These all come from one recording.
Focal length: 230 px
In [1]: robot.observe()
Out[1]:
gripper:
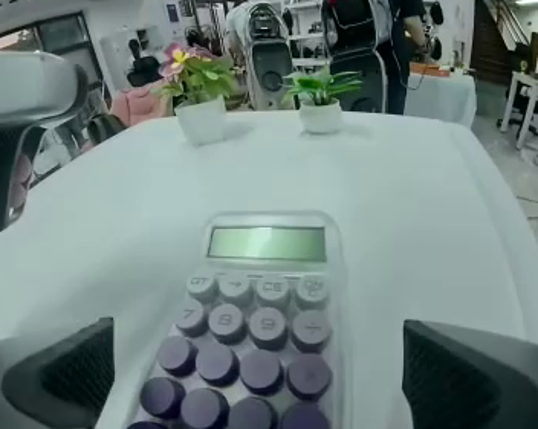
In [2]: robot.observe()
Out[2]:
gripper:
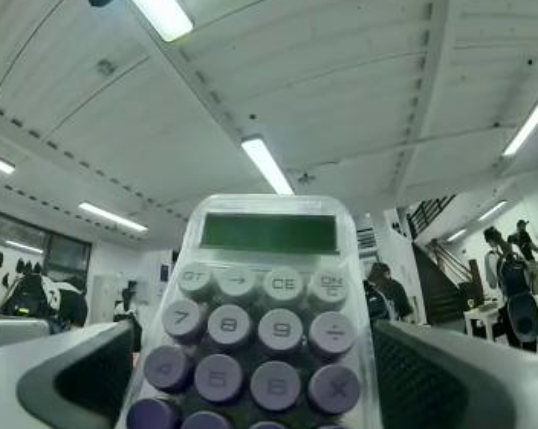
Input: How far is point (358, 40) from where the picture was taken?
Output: 1.482 m
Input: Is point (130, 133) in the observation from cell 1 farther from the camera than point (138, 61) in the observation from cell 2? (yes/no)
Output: no
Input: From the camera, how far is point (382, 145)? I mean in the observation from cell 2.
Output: 2.706 m
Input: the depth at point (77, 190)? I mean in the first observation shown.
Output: 0.314 m
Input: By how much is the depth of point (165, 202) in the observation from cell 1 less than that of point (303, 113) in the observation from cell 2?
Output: 1.941 m
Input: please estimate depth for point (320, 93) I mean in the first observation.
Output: 0.298 m
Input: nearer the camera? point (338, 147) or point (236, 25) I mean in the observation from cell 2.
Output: point (236, 25)
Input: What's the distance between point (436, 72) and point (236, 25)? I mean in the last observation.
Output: 1.621 m
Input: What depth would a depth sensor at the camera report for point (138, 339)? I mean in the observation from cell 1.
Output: 0.121 m
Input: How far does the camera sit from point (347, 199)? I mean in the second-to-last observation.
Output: 0.207 m
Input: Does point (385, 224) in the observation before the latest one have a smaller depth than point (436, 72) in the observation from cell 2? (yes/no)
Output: yes
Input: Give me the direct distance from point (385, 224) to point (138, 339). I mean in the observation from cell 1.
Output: 0.197 m
